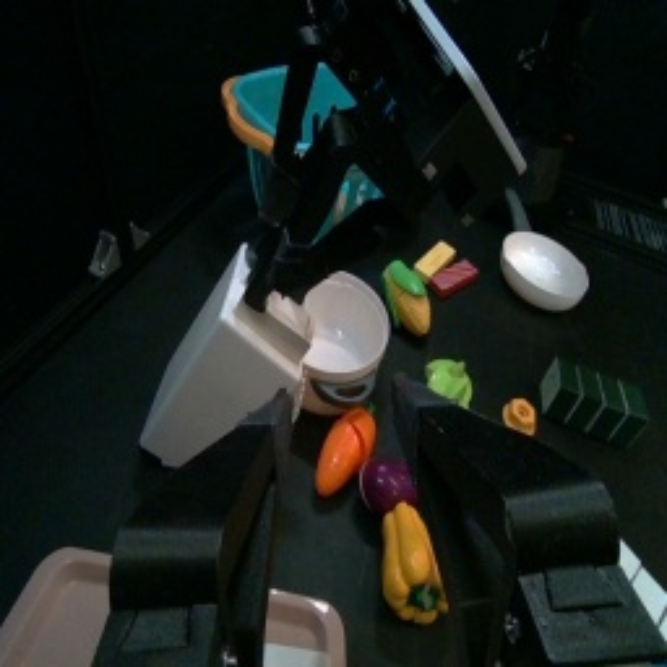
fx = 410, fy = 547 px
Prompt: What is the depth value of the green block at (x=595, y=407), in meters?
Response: The depth is 0.380 meters.

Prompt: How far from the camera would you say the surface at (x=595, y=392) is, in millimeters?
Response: The depth is 384 millimeters.

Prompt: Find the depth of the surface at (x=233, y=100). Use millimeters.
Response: The camera is 480 millimeters from the surface at (x=233, y=100).

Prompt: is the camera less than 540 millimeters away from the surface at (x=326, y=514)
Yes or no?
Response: Yes.

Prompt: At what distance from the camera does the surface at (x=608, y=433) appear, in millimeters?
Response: Roughly 389 millimeters.

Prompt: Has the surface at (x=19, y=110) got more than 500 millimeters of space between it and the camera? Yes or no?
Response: No.

